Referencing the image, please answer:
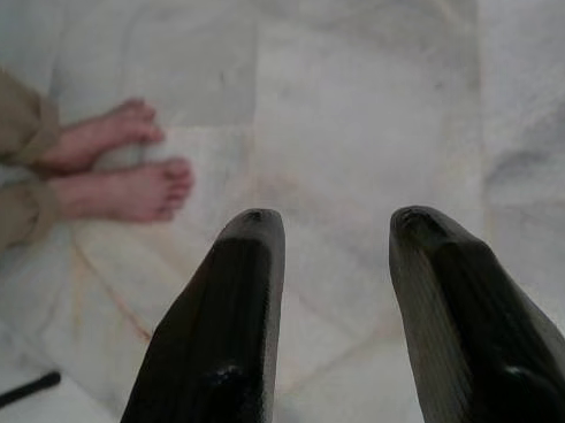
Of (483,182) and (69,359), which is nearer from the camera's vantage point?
(483,182)

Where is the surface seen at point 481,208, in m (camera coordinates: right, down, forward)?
(0.281, -0.004, 0.643)

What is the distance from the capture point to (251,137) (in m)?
0.719

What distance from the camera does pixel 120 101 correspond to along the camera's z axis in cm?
79.3

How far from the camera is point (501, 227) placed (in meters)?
0.637

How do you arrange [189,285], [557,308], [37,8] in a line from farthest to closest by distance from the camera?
[37,8] → [557,308] → [189,285]

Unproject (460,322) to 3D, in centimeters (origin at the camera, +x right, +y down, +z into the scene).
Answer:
(2.4, 1.5, 6.2)

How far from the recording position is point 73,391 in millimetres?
788

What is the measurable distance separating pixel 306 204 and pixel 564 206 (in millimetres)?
361

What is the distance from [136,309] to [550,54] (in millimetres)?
734

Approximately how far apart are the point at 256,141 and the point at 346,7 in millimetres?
252

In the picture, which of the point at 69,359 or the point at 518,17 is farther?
the point at 69,359

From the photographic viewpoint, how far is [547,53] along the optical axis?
638 mm

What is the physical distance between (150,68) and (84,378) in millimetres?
524

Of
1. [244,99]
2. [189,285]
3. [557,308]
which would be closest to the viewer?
[189,285]

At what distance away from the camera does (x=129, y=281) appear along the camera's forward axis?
29.89 inches

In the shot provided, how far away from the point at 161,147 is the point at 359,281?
1.237 ft

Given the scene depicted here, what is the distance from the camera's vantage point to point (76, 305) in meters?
0.790

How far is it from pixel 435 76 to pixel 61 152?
57.6cm

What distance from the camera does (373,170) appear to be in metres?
0.675

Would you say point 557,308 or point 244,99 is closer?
point 557,308

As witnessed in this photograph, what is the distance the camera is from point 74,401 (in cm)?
78.7

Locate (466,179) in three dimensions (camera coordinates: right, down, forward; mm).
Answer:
(262, -46, 649)
